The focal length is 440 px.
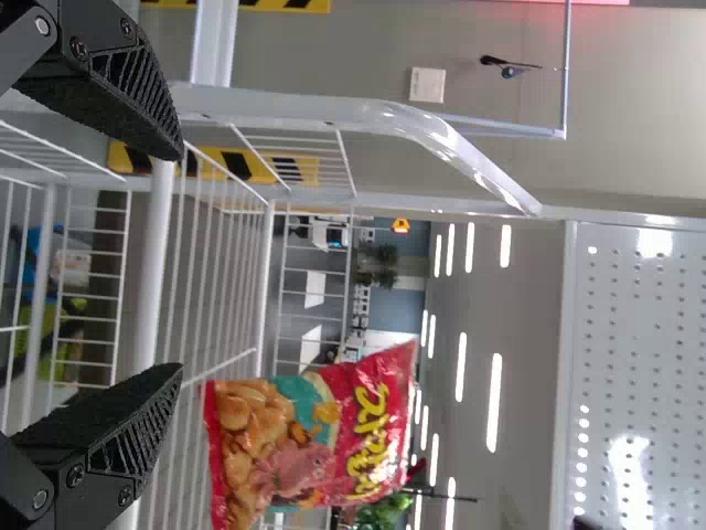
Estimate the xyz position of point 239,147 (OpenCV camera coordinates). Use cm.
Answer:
(-40.8, -41.2, 157.2)

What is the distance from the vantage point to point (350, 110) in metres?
0.250

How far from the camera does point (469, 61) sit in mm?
1523

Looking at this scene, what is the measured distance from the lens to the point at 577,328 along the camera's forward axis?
19.01 inches

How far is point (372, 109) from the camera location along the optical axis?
0.818ft

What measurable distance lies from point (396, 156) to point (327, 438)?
4.136ft

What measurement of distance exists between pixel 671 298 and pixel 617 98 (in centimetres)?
128.6

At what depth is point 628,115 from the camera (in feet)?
4.817

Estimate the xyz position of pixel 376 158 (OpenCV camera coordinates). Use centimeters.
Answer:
(8.7, -36.3, 153.8)

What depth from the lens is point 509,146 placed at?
1.491 meters

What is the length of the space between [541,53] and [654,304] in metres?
1.323

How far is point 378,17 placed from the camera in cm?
156.1

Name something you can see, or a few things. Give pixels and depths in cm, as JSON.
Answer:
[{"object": "pale perforated panel", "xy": [639, 375], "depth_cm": 47.7}]

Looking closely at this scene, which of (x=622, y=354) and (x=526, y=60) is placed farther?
(x=526, y=60)

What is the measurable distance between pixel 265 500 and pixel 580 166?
1.484 m

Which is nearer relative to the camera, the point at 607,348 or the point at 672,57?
the point at 607,348

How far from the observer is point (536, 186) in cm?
148.2

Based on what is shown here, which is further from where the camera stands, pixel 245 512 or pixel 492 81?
pixel 492 81
